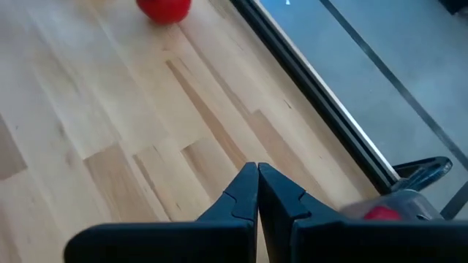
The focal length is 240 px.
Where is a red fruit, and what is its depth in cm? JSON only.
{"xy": [166, 11], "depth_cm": 28.0}
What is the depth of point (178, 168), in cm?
26.6
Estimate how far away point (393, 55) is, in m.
1.70
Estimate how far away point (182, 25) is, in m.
0.33
